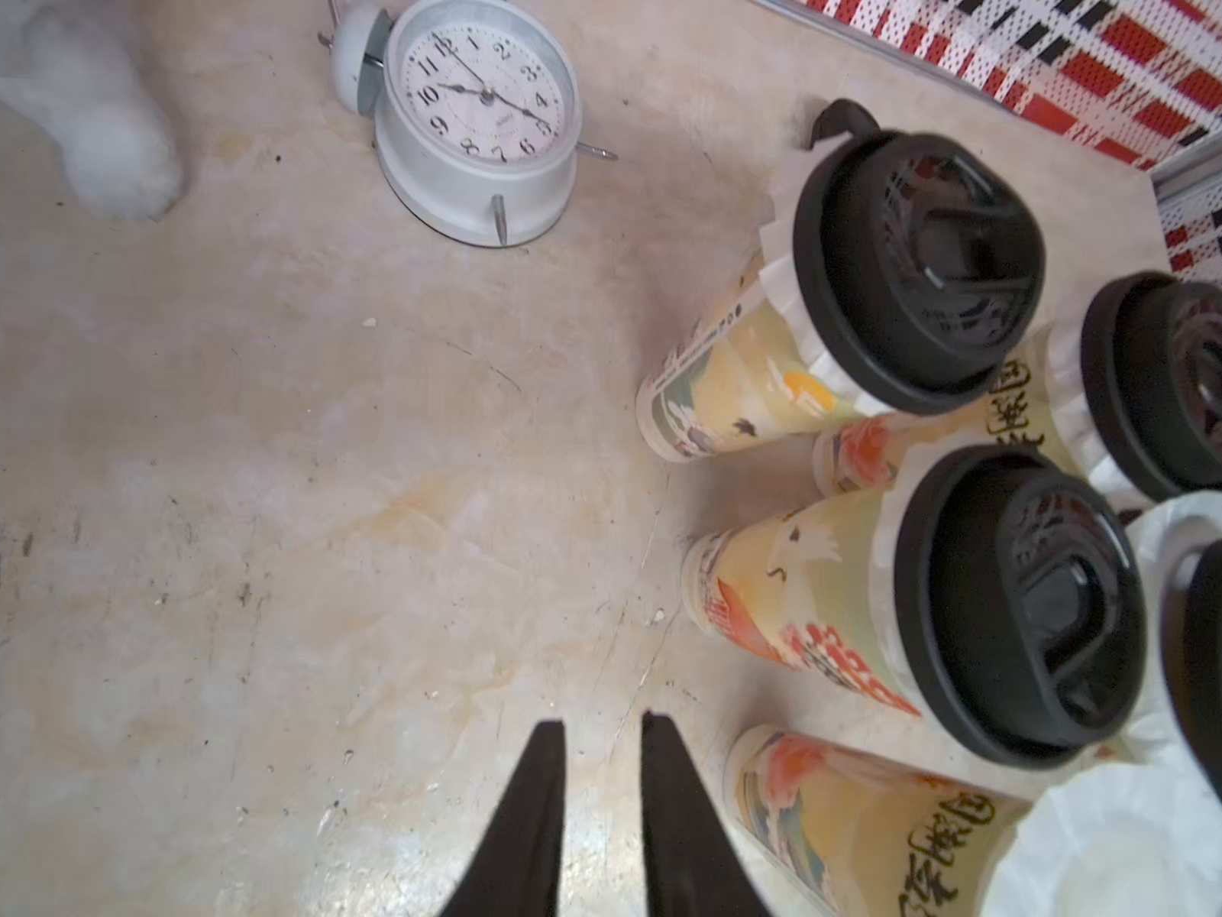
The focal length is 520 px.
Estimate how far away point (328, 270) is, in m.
0.28
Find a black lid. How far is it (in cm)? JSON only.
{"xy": [1022, 628], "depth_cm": 12.8}
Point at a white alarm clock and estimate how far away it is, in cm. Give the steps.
Location: (462, 78)
Opposite edges: (377, 151), (558, 44)
Size in the image = sqrt((558 - 377)^2 + (151 - 44)^2) = 210 px
Physical size ≈ 11.5 cm
Distance from the camera = focal length * physical size / size in the image = 520 * 11.5 / 210 = 28.5 cm
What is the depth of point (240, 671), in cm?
23.0
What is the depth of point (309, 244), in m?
0.28
